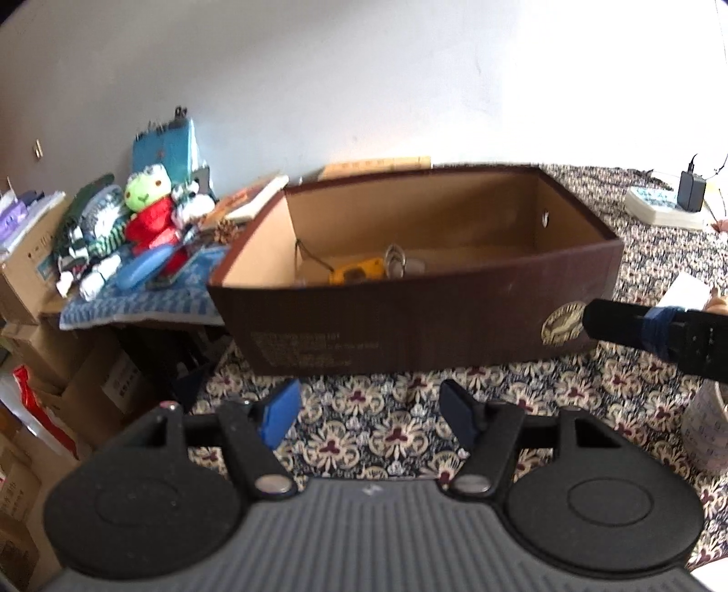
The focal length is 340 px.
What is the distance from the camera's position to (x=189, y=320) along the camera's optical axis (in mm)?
468

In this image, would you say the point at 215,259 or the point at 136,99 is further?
the point at 136,99

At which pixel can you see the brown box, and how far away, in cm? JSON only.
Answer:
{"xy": [410, 314], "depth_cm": 23.3}

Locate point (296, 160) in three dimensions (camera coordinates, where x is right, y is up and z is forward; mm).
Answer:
(-203, 367, 811)

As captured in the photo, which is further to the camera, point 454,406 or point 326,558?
point 454,406

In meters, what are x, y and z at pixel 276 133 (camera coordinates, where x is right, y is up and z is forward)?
(-0.252, 0.432, 0.768)

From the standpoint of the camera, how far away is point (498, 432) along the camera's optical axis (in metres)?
0.081

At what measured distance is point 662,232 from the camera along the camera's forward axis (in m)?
0.410

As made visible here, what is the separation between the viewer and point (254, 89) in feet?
2.284

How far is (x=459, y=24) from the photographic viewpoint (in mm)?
539

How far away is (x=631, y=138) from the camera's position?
0.595m

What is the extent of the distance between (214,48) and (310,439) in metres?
0.929

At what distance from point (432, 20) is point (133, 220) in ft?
2.703

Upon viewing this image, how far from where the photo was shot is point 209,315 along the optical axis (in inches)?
18.04

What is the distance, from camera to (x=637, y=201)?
44.3 centimetres

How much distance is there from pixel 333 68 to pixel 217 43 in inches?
13.27

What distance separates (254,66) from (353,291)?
30.73 inches

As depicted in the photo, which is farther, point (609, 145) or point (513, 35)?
point (609, 145)
